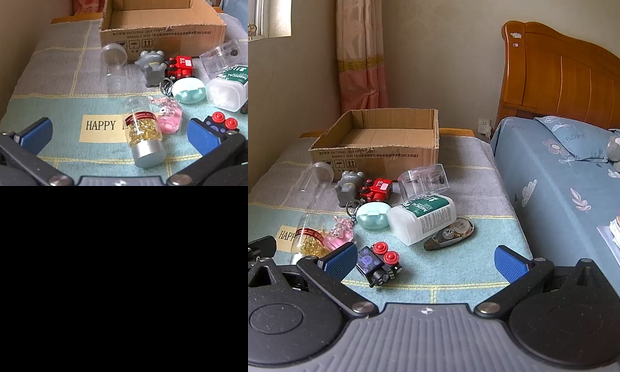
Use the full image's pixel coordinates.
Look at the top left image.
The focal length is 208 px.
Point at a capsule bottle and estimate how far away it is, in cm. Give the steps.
Location: (145, 134)
Edge pixels: (125, 136), (159, 128)
Size in the image = √((159 - 125)² + (136 - 128)²) = 35 px
Physical size ≈ 4.5 cm
Depth = focal length · physical size / size in the image = 208 · 4.5 / 35 = 26.7 cm
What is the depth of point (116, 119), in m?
0.314
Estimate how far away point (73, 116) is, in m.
0.325
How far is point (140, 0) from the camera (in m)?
0.578
